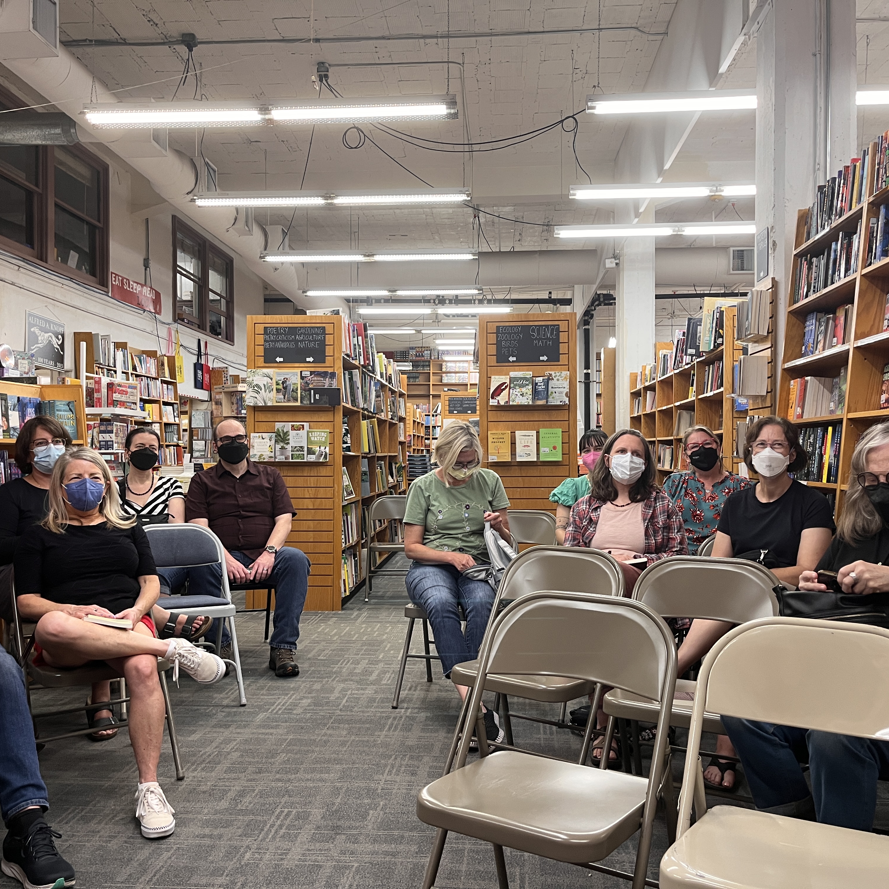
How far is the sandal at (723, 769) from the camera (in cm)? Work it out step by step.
Opposite edges: (722, 757), (722, 791)
Physical size: about 11.7 cm
Size in pixels = 791 - 757 = 34 px
Focal length: about 890 px
Distance from the camera = focal length * physical size / size in pixels = 890 * 11.7 / 34 = 306.3 cm
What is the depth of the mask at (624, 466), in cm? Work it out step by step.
Opposite edges: (608, 467), (645, 467)
Physical size: about 14.3 cm
Size in pixels = 645 - 608 = 37 px
Distance from the camera = focal length * physical size / size in pixels = 890 * 14.3 / 37 = 344.0 cm
